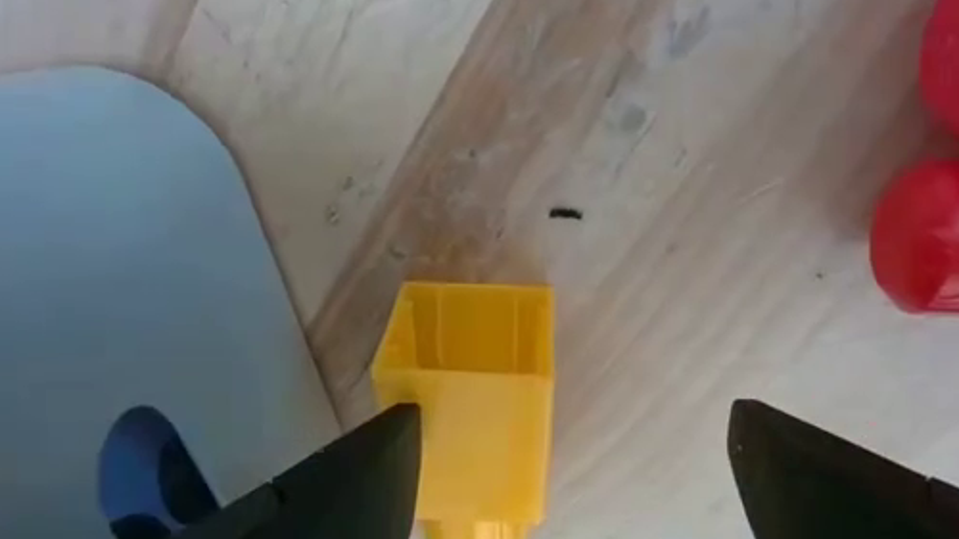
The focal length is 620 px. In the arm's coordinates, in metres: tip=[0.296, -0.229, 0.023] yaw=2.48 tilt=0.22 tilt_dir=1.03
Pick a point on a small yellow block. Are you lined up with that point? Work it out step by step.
Small yellow block: pixel (484, 392)
Where the gripper would land: (558, 339)
Gap right in the image ≈ -0.015 m
Gap up in the image ≈ 0.008 m, ignoring height (the point only appears below the landing spot because of the viewpoint)
Image right, in the arm's axes = (cos(yaw), sin(yaw)) = (cos(2.48), sin(2.48)) = (-0.789, 0.614)
Image up, in the arm's axes = (-sin(yaw), cos(yaw)) = (-0.614, -0.789)
Move = gap right × image right + gap up × image up = -0.015 × (-0.789, 0.614) + 0.008 × (-0.614, -0.789) = (0.007, -0.016) m
Goal = tip + move = (0.296, -0.229) + (0.007, -0.016) = (0.303, -0.245) m
Distance to move = √(0.007² + (-0.016)²) = 0.017 m
Lined up (within 0.02 m)? 0.017 < 0.02, so yes
